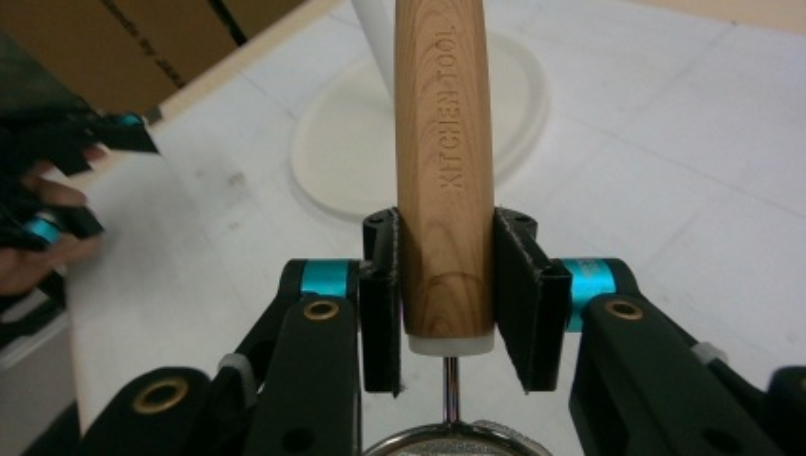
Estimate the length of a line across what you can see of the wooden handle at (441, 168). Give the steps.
Real size ≈ 2.4 cm
Edge pixels: (398, 170), (491, 167)
Apparent size = √((491 - 398)² + (170 - 167)²) = 93 px
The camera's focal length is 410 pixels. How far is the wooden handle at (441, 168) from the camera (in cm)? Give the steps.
Depth = focal length · real size / apparent size = 410 · 2.4 / 93 = 10.6 cm
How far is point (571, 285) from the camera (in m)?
0.07
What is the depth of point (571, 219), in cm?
23.8
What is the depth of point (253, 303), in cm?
27.8
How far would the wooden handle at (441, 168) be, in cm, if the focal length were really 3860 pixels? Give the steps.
Depth = focal length · real size / apparent size = 3860 · 2.4 / 93 = 99.6 cm
